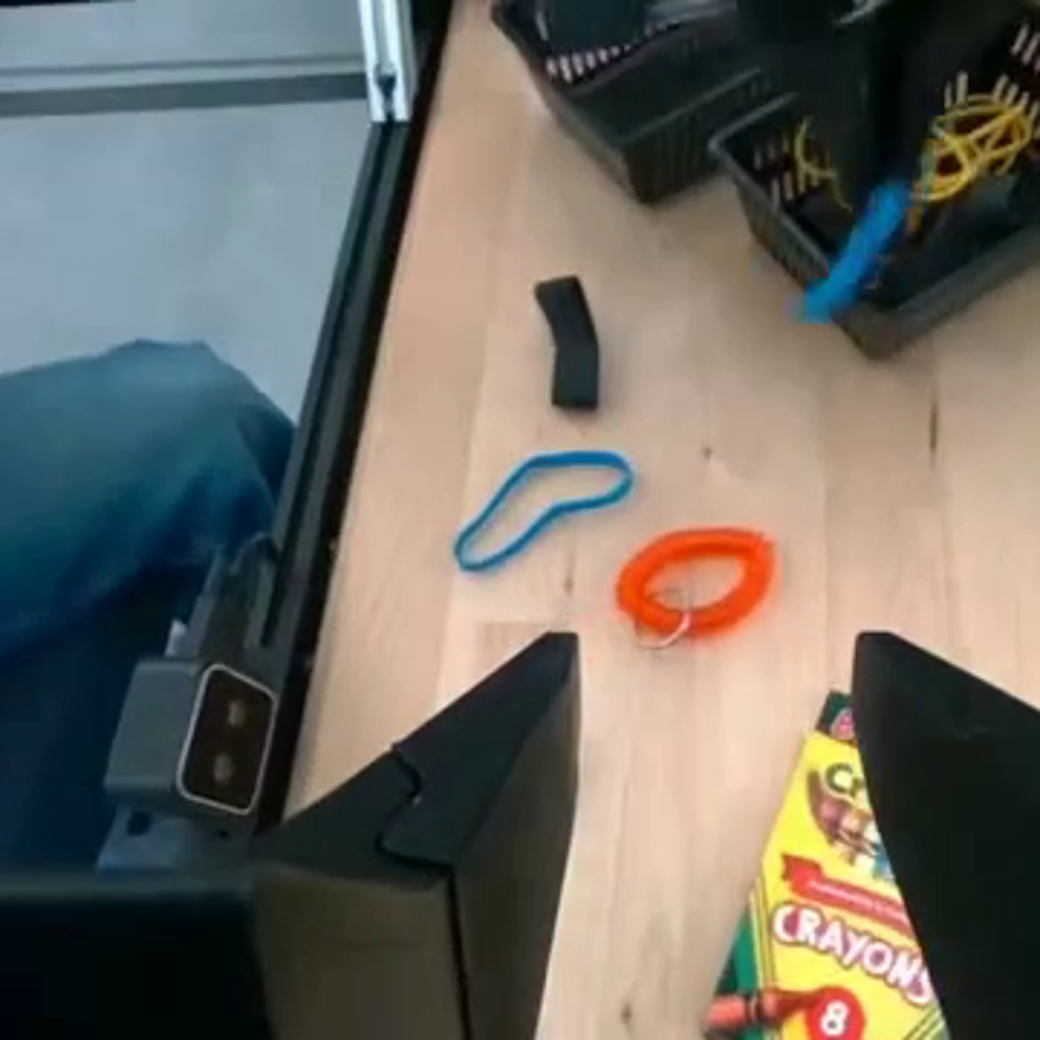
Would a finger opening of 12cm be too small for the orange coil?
No.

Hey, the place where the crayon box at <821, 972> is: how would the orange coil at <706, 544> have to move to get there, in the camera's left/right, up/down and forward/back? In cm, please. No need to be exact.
right 3, down 13, back 7

